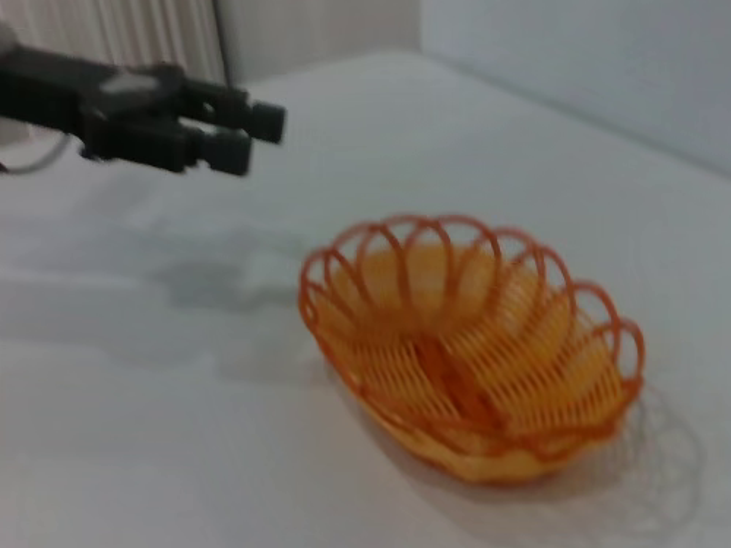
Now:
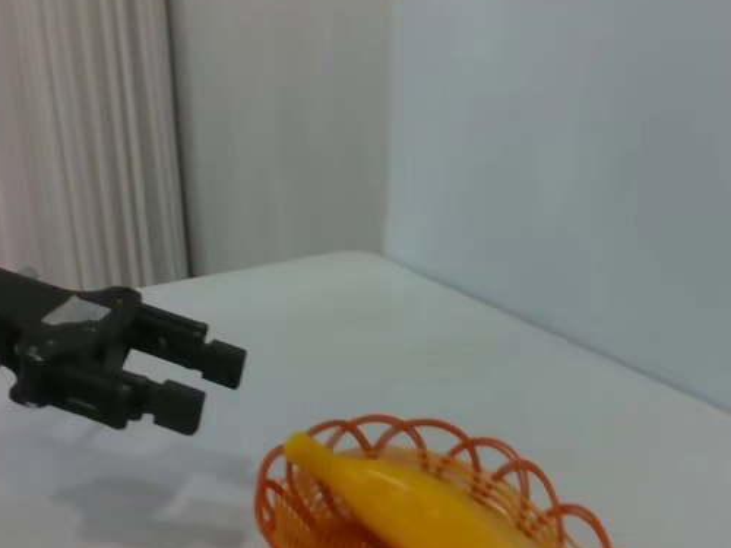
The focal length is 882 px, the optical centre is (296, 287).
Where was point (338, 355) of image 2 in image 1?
[370, 155]
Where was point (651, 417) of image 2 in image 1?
[671, 193]
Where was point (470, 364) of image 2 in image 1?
[498, 154]
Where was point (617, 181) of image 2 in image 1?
out of view
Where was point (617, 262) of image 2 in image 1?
[645, 39]
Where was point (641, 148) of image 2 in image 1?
out of view
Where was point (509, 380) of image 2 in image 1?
[536, 167]
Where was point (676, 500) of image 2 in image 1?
[687, 270]
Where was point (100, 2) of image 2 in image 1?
out of view
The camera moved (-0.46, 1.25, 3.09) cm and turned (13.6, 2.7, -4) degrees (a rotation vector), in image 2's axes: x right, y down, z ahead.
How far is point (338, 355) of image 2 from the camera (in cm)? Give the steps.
Match in image 1: (370, 155)
Lens distortion: small
With the camera's turn undone = (370, 155) rotated by (-13.6, -2.7, 4) degrees = (329, 369)
Shift in y = 369 - 355 = 14 px
Pixels from centre = 369 - 287 = 82 px
Depth = (focal length * move down - pixels from centre * move ahead) / shift = (882 * 1.25 - 82 * 3.09) / 14 = (1102.5 - 253.38) / 14 = 849.12 / 14 = 60.7 cm
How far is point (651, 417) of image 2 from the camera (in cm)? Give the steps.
Match in image 1: (671, 193)
Lens distortion: small
With the camera's turn undone = (671, 193) rotated by (-13.6, -2.7, 4) degrees = (623, 428)
Shift in x = 623 - 651 = -28 px
Pixels from centre = 623 - 296 = 327 px
Depth = (focal length * move right - pixels from centre * move ahead) / shift = (882 * (-0.46) - 327 * 3.09) / (-28) = (-405.72 - 1010.43) / (-28) = -1416.15 / (-28) = 50.6 cm
